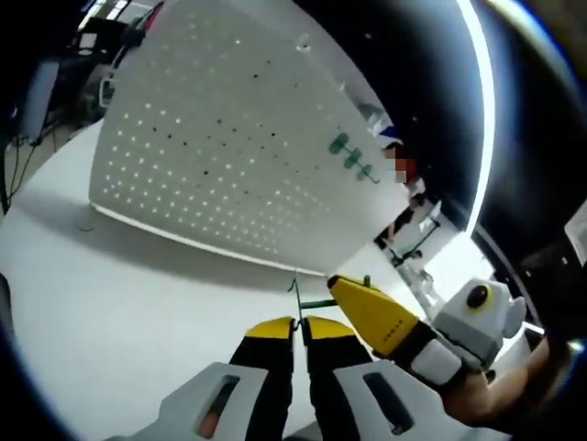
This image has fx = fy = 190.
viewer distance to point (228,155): 10.2 inches.
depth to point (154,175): 9.0 inches.
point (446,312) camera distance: 4.9 inches.
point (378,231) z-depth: 23.2 inches.
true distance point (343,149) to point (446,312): 11.7 inches.
